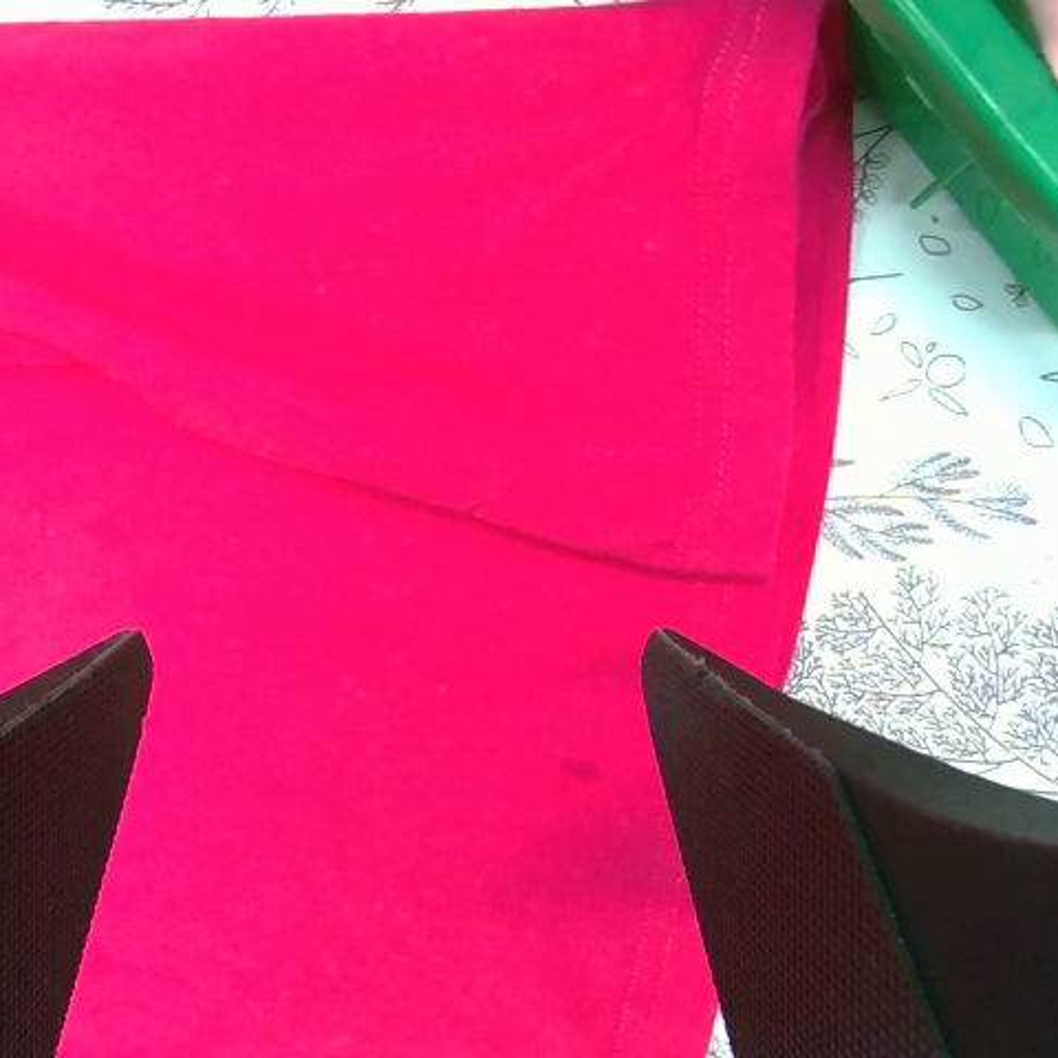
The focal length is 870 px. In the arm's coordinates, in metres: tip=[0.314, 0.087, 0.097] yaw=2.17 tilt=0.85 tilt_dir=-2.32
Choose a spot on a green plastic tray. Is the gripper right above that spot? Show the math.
Green plastic tray: at (957, 76)
Going straight down, the gripper lands at: (475, 596)
Offset right in the image ≈ 0.093 m
Offset up in the image ≈ 0.097 m
Image right, in the arm's axes = (cos(yaw), sin(yaw)) = (cos(2.17), sin(2.17)) = (-0.564, 0.826)
Image up, in the arm's axes = (-sin(yaw), cos(yaw)) = (-0.826, -0.564)
Move = offset right × image right + offset up × image up = 0.093 × (-0.564, 0.826) + 0.097 × (-0.826, -0.564) = (-0.133, 0.022) m
Target = tip + move = (0.314, 0.087) + (-0.133, 0.022) = (0.181, 0.109) m
Distance to move = √((-0.133)² + 0.022²) = 0.135 m
Lined up (within 0.02 m)? 0.135 ≥ 0.02, so no
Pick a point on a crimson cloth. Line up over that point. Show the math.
Crimson cloth: at (384, 362)
Going straight down, the gripper lands at: (475, 596)
Offset right in the image ≈ -0.022 m
Offset up in the image ≈ 0.061 m
Image right, in the arm's axes = (cos(yaw), sin(yaw)) = (cos(2.17), sin(2.17)) = (-0.564, 0.826)
Image up, in the arm's axes = (-sin(yaw), cos(yaw)) = (-0.826, -0.564)
Move = offset right × image right + offset up × image up = -0.022 × (-0.564, 0.826) + 0.061 × (-0.826, -0.564) = (-0.038, -0.053) m
Target = tip + move = (0.314, 0.087) + (-0.038, -0.053) = (0.276, 0.034) m
Distance to move = √((-0.038)² + (-0.053)²) = 0.065 m
Lined up before the move (within 0.02 m)? 0.065 ≥ 0.02, so no
